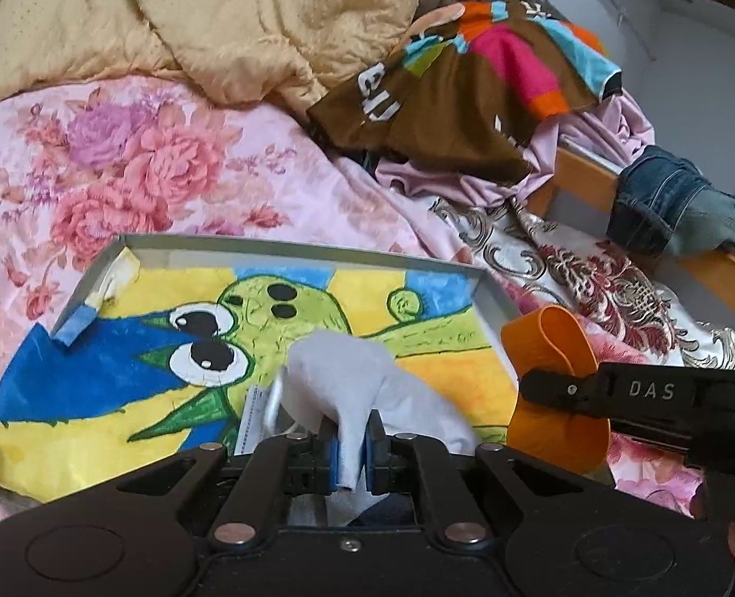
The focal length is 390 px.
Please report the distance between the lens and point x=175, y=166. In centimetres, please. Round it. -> 43 centimetres
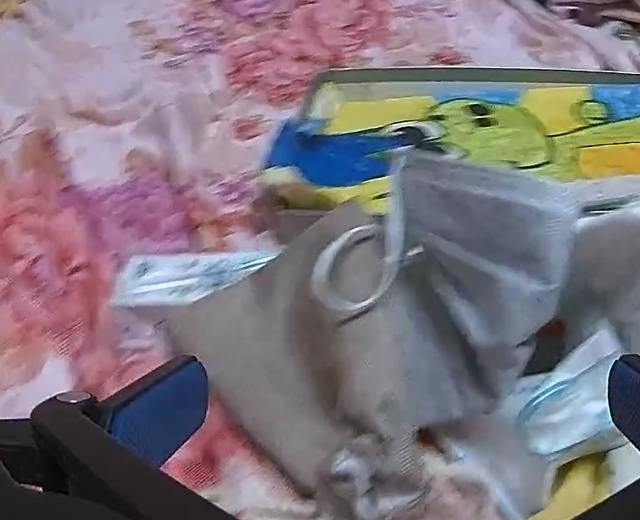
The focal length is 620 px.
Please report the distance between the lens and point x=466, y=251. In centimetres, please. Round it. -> 22 centimetres
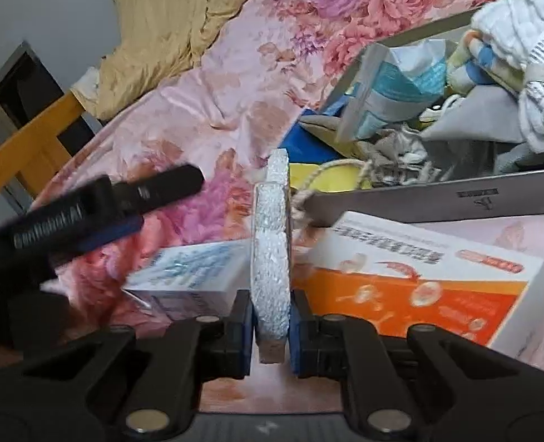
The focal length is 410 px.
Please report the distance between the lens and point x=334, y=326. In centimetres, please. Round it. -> 10 centimetres
